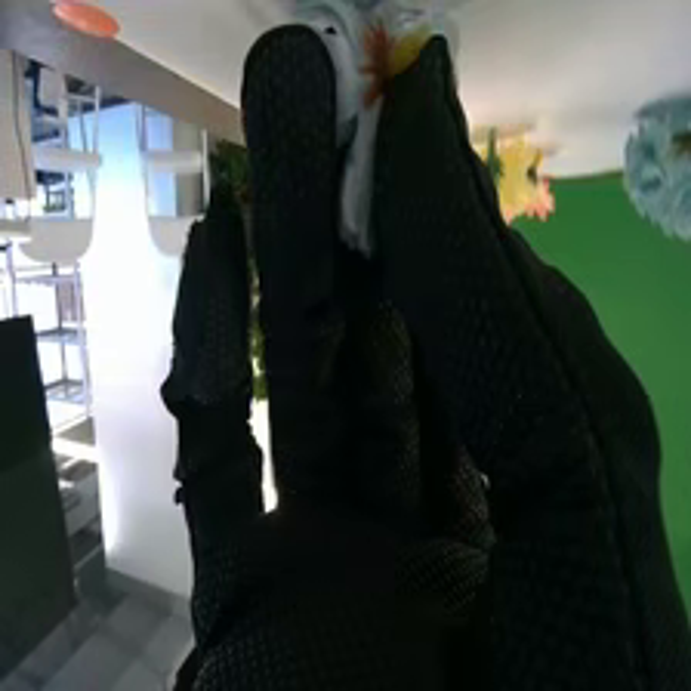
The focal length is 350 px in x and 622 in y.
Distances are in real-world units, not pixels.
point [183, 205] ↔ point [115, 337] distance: 3 feet
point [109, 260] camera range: 9 feet
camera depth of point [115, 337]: 10 feet
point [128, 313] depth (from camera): 9 feet
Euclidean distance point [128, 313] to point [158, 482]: 3 feet
